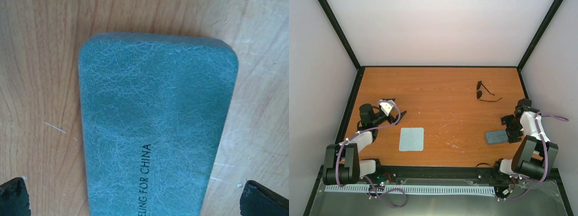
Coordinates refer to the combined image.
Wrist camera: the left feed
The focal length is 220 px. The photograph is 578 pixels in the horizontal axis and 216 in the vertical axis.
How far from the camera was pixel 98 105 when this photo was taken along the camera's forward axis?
9.6 cm

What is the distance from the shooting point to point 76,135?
5.71 inches

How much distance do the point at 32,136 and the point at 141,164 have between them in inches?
3.46

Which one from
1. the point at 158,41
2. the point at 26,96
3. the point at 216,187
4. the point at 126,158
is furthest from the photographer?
the point at 216,187

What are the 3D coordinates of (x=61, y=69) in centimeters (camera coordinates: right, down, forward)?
(-4.8, -2.2, 12.5)

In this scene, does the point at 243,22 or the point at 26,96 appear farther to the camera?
the point at 26,96

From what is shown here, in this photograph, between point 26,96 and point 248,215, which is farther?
point 26,96

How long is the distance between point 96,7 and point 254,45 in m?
0.08

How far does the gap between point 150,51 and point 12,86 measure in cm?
9.9

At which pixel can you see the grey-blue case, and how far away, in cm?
(156,108), 9.4 cm

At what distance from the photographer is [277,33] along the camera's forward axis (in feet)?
0.36

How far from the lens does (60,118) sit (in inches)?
5.52

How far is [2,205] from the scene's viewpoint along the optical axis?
74mm

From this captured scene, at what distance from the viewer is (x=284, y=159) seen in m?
0.14

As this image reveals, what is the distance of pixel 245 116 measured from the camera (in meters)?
0.13

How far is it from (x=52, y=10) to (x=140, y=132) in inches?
3.08

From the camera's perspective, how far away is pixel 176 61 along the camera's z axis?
0.09 m

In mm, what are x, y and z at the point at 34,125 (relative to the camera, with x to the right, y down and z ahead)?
(-75, 12, 144)
